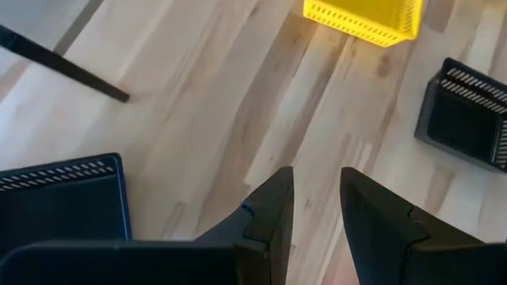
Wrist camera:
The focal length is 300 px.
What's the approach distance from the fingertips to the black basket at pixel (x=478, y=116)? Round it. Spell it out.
Thirty-three centimetres
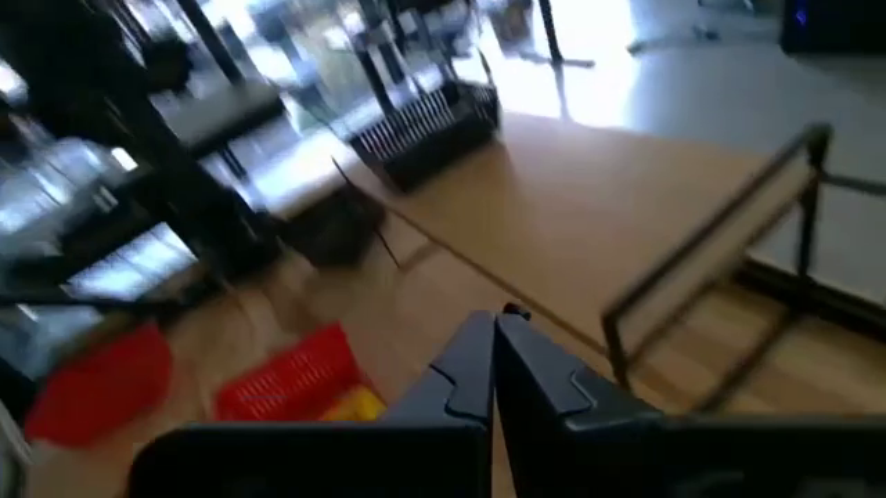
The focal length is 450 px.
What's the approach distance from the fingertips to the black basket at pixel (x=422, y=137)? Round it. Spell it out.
Forty centimetres
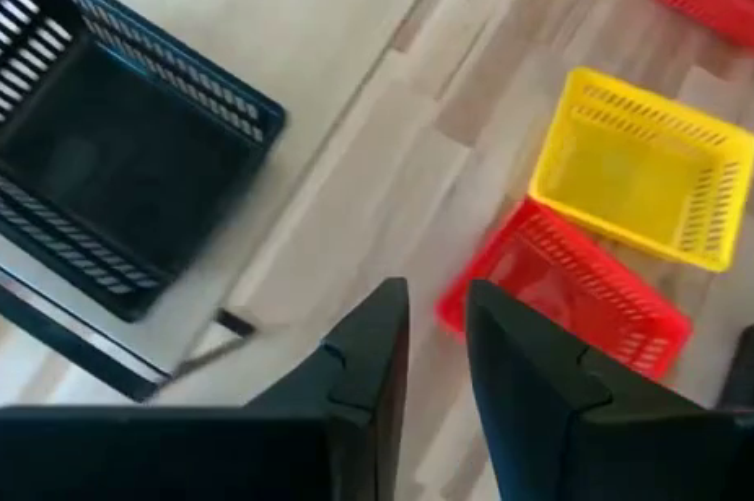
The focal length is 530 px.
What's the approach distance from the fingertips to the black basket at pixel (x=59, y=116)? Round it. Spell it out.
Nineteen centimetres
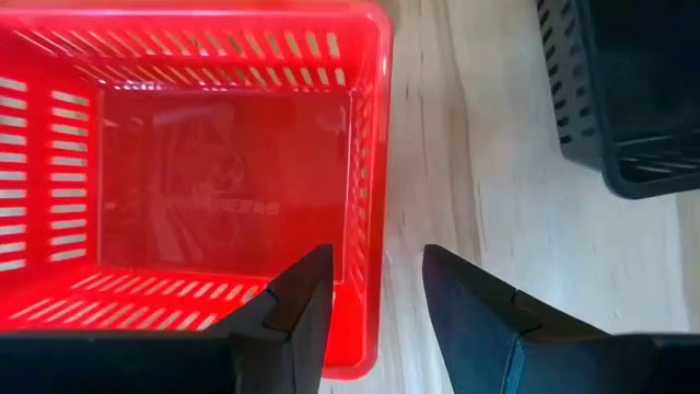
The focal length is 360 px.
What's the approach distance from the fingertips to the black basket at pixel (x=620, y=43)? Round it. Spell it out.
Seven centimetres
